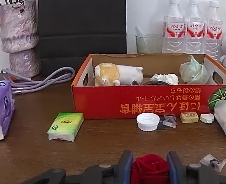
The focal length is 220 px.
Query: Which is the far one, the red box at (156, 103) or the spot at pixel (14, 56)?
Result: The more distant is the spot at pixel (14, 56).
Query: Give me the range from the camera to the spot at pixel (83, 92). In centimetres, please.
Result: Around 40 centimetres.
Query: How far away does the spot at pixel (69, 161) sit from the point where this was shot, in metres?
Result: 0.32 metres, roughly.
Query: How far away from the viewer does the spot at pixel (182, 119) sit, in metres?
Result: I'd estimate 0.40 metres.
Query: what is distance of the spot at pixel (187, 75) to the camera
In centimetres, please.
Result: I'd say 54 centimetres.
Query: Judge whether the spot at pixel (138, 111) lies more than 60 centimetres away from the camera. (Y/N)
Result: N
